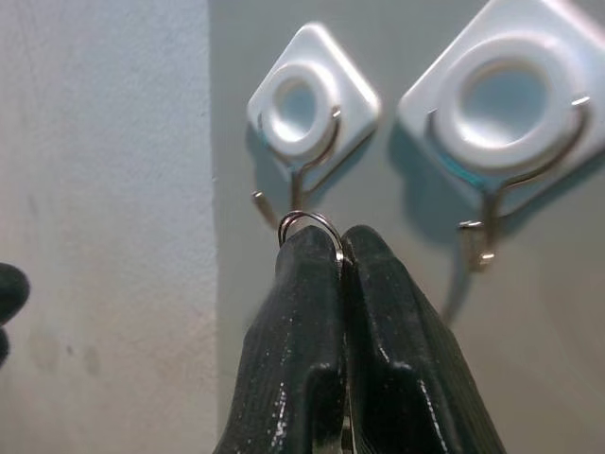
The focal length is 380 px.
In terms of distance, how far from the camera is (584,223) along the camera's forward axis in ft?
0.28

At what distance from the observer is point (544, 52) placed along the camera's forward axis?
0.08 metres

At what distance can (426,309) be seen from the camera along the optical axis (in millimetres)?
68

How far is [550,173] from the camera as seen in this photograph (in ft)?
0.28

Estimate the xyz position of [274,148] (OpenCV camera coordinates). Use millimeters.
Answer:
(-10, -27, 137)

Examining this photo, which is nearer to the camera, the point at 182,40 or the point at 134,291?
the point at 182,40

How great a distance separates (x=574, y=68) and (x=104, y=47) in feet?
0.79

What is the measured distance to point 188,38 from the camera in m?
0.17

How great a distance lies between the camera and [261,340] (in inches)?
2.43

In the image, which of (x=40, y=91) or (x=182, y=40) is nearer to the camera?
(x=182, y=40)

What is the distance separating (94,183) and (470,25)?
0.25 meters

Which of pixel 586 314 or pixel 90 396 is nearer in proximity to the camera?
pixel 586 314

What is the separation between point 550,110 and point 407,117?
1.38 inches

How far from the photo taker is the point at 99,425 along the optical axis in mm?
305

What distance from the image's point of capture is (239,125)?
156 mm

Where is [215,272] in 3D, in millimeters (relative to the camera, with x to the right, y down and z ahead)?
(-42, 24, 183)

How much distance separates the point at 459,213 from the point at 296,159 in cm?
5.7
